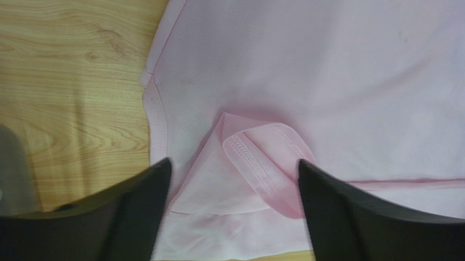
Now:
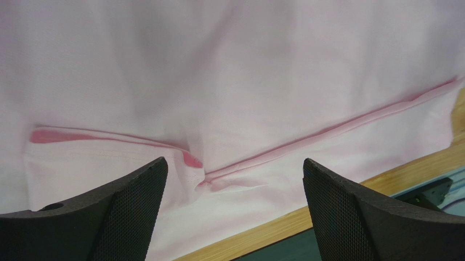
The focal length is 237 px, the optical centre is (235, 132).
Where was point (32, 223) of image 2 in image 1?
on the gripper
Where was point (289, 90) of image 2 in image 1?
hidden
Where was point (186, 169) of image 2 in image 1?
out of view
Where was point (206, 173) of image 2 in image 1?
out of view
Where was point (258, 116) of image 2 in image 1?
hidden
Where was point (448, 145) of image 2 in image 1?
out of view
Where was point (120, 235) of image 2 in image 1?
on the gripper
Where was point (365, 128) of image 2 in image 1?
out of view
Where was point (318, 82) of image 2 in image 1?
hidden
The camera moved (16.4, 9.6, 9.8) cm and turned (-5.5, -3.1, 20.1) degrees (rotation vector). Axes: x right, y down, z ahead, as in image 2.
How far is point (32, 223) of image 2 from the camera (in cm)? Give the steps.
In image 1: it moves with the camera, so can't triangulate
Depth ≈ 5.0 cm
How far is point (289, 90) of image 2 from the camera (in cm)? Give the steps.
In image 1: hidden, so can't triangulate
Depth ≈ 25.0 cm
